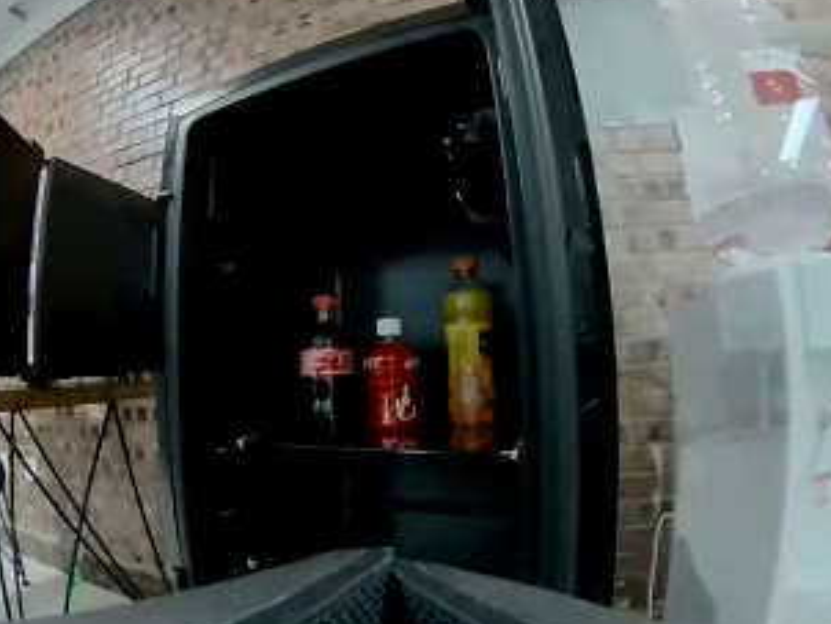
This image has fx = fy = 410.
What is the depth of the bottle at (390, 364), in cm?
50.4
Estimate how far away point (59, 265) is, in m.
0.724
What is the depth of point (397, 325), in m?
0.518
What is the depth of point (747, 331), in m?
0.193
